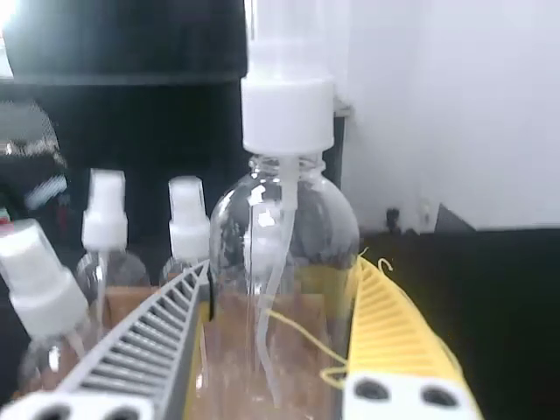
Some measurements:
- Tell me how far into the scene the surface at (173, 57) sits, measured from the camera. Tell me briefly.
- Approximately 64.4 cm.
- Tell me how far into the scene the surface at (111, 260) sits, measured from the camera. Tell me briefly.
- Approximately 22.5 cm.
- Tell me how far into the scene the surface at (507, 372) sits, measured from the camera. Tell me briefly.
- Approximately 29.1 cm.
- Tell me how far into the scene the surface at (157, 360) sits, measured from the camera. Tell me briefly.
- Approximately 8.7 cm.
